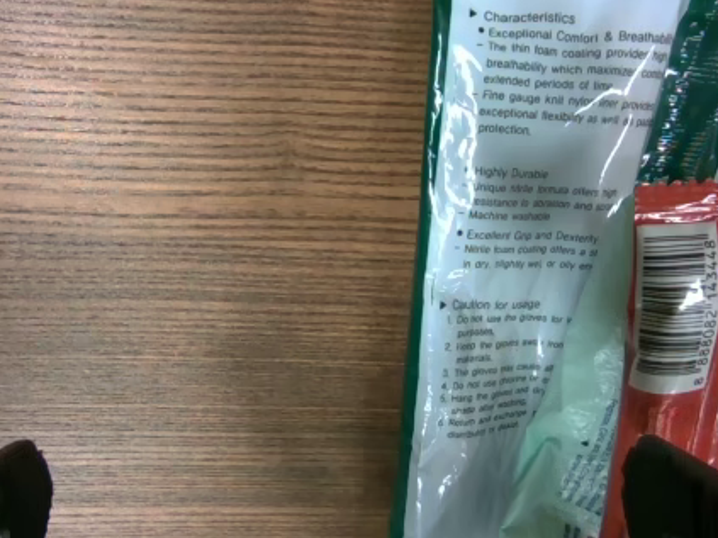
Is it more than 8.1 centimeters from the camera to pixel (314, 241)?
yes
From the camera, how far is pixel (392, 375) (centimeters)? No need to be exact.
16 centimeters
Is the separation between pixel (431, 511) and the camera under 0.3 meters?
yes
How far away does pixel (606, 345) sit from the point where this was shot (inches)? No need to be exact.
5 inches
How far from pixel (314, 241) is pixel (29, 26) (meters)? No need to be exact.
0.09 meters
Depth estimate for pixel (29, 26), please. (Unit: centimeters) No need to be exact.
13 centimeters
